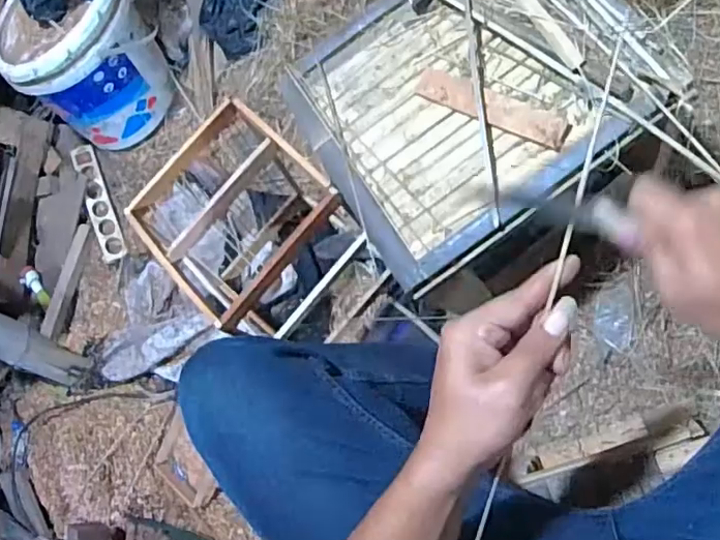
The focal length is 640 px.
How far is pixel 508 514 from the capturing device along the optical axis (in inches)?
21.11

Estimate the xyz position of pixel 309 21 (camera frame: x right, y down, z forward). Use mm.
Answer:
(-111, -477, 1184)

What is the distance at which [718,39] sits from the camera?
2.999ft

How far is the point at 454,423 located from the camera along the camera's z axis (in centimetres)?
37.2

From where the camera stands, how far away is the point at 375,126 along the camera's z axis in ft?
2.443

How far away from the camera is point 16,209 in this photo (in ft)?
4.287

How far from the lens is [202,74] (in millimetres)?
1279

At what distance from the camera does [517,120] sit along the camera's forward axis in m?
0.676

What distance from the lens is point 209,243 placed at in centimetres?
115.9

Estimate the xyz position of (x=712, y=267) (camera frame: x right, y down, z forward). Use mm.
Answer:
(202, 4, 330)

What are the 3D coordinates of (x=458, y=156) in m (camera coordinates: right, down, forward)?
(0.108, -0.125, 0.695)

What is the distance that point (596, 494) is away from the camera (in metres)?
0.645
